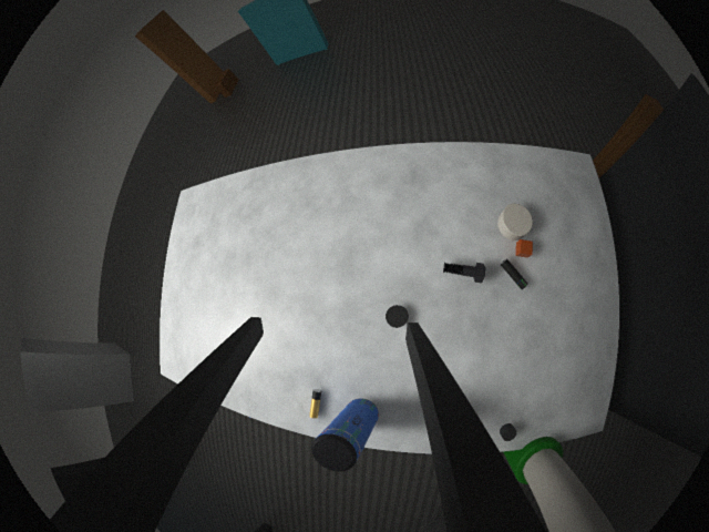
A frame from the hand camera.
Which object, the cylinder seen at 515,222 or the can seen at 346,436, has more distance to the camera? Looks like the cylinder.
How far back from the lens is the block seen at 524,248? The depth is 29.6cm.
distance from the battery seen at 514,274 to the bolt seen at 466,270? They're about 7.5cm apart.
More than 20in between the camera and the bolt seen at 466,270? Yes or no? No
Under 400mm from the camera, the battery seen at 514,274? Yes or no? Yes
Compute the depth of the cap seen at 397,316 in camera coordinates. It's about 34.2cm away.
